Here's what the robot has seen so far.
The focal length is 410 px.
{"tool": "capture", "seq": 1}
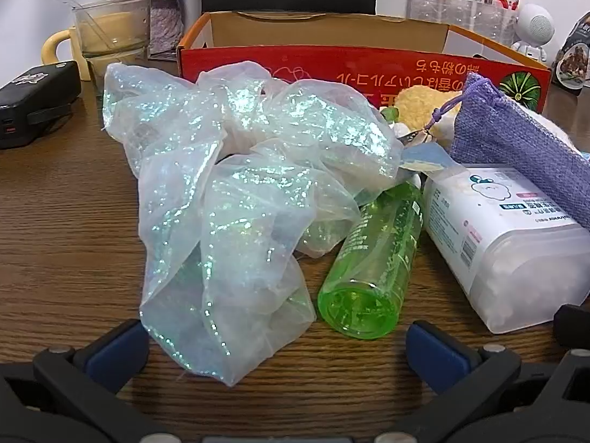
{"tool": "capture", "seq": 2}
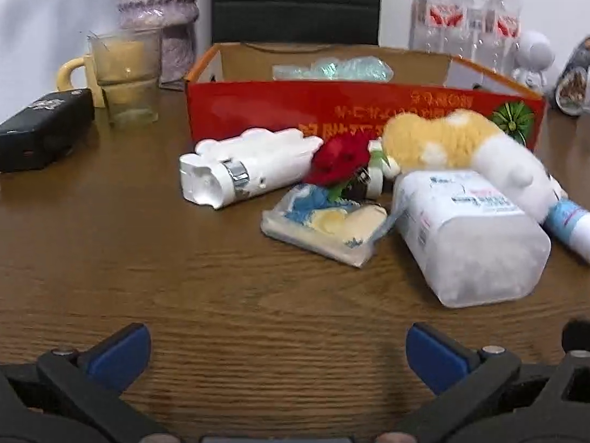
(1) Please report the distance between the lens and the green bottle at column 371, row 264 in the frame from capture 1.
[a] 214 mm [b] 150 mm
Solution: [b] 150 mm
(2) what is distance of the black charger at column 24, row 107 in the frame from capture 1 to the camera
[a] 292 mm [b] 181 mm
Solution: [a] 292 mm
